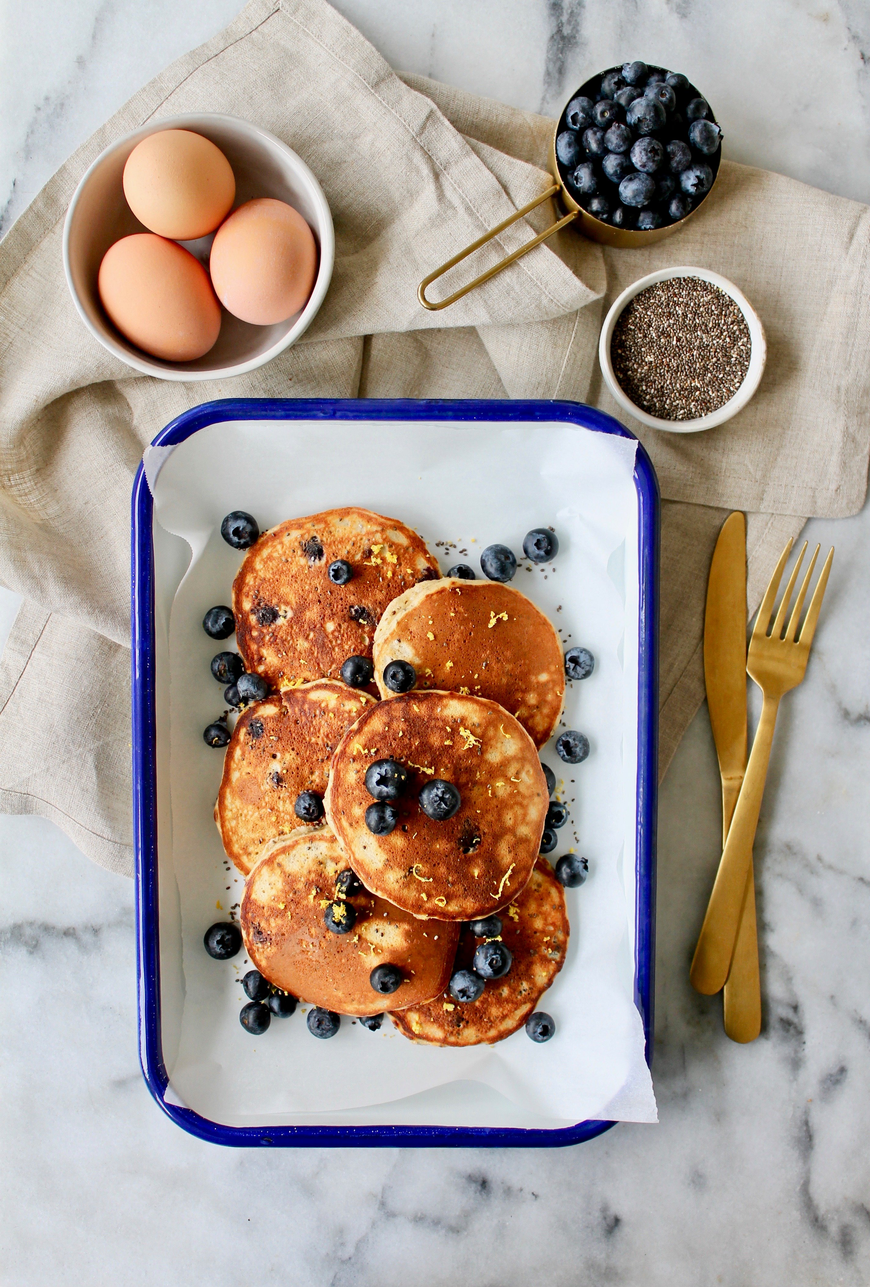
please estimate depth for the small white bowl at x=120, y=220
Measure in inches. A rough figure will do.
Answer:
Estimated at 18 inches.
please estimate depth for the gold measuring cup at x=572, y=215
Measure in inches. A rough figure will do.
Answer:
Estimated at 18 inches.
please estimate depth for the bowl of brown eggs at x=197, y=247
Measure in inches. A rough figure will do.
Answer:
Estimated at 18 inches.
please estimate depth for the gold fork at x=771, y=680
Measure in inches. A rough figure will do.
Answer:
Estimated at 19 inches.
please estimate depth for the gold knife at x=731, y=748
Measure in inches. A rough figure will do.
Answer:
Estimated at 19 inches.
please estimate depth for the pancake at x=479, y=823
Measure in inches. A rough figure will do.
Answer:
Estimated at 17 inches.
